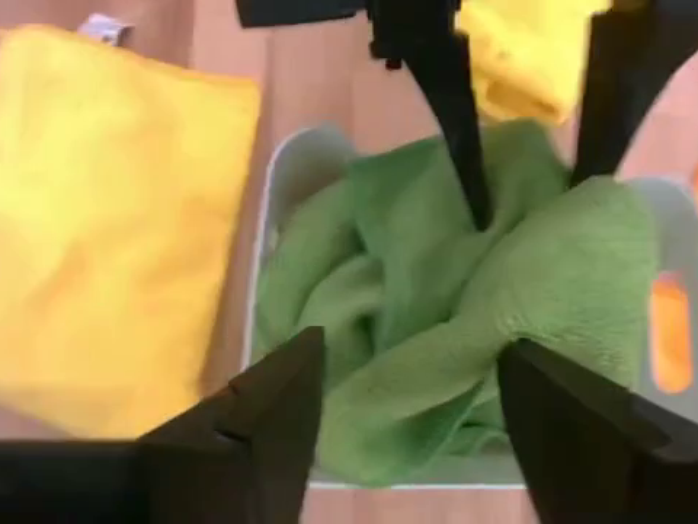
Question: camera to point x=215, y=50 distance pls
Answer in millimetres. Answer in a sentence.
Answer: The estimated depth of point x=215, y=50 from the camera is 272 millimetres.

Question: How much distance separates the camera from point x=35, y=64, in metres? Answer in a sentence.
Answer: The distance from the camera to point x=35, y=64 is 0.234 metres.

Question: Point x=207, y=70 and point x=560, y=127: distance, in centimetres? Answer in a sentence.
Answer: The distance separating point x=207, y=70 and point x=560, y=127 is roughly 21.6 centimetres.

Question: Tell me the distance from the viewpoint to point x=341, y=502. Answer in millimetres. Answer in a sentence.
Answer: The camera sees point x=341, y=502 at a depth of 235 millimetres.

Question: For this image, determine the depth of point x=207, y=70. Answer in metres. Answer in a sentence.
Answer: Point x=207, y=70 appears at a camera distance of 0.269 metres.

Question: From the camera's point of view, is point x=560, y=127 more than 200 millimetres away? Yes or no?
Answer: Yes

